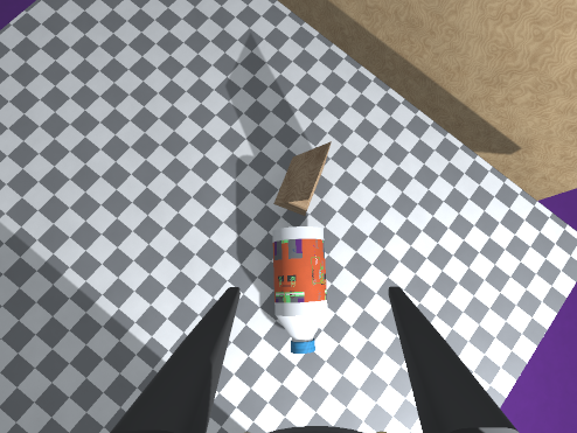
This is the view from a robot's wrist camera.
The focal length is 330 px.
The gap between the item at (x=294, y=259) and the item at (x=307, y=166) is 2.5 cm.
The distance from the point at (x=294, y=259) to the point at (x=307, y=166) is 11.9 cm.
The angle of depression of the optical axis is 79 degrees.
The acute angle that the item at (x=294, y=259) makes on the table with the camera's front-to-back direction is 1 degree.
